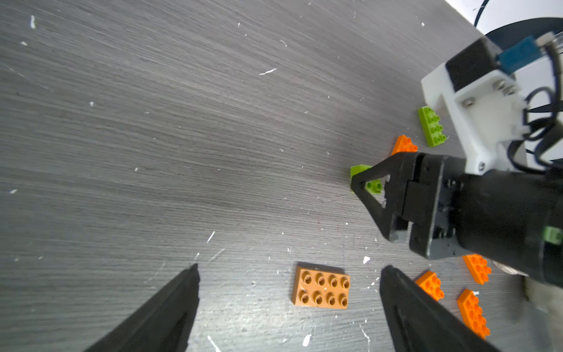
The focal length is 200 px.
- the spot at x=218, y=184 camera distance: 187 millimetres
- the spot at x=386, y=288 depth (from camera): 87 millimetres
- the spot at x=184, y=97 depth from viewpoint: 186 millimetres
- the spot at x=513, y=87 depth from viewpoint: 128 millimetres
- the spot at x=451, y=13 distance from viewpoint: 452 millimetres
